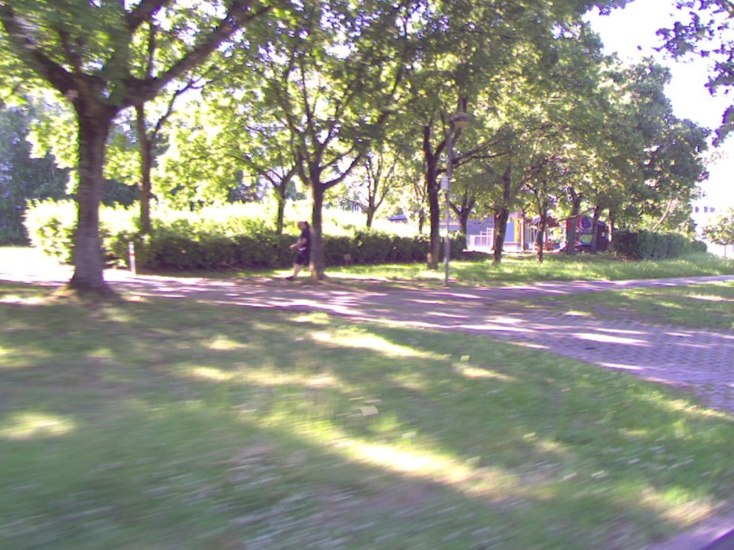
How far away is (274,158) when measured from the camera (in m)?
27.7

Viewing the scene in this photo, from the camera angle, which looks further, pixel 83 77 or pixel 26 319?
pixel 83 77

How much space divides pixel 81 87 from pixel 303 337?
16.0 feet

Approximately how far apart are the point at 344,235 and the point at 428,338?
2212 centimetres

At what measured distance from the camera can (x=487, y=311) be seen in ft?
44.5

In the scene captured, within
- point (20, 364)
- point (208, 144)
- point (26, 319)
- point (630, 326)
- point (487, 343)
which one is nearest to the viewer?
point (20, 364)

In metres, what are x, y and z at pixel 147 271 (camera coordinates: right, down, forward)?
(-6.51, -0.11, 20.96)

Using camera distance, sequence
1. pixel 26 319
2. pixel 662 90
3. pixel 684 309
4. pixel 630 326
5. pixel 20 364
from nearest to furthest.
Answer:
1. pixel 20 364
2. pixel 26 319
3. pixel 630 326
4. pixel 684 309
5. pixel 662 90

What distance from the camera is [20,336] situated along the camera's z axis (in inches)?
321

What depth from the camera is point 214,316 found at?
10.4 m

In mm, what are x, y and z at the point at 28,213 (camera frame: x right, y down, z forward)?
(-11210, -1959, 23282)

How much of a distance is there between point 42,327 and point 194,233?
1503cm

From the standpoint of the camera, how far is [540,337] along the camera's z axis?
34.4 ft

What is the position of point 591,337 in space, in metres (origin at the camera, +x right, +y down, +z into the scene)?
(3.32, 0.89, 10.45)

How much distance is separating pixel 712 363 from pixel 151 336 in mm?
6911

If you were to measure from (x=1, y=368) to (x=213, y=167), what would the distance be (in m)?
21.9

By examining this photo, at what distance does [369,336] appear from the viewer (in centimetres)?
893

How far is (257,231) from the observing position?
1048 inches

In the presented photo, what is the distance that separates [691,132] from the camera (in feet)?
122

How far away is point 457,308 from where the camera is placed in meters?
13.6

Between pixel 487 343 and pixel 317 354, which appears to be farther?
pixel 487 343

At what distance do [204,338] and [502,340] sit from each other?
3.78 m

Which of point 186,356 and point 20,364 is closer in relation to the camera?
point 20,364
